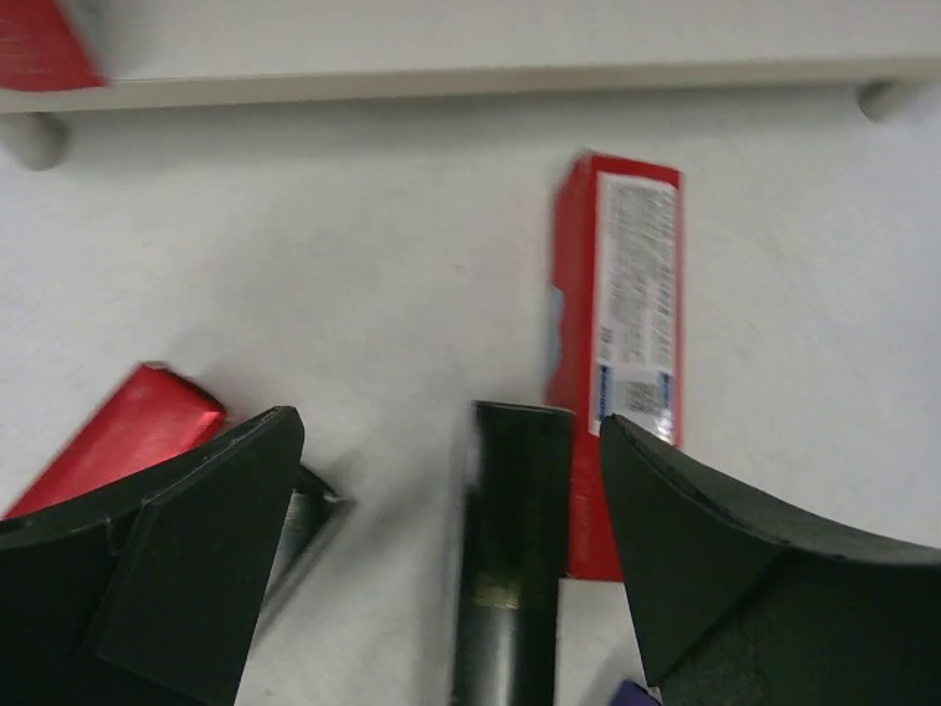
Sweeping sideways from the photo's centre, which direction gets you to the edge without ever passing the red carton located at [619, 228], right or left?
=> left
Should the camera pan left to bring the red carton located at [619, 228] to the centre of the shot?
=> no
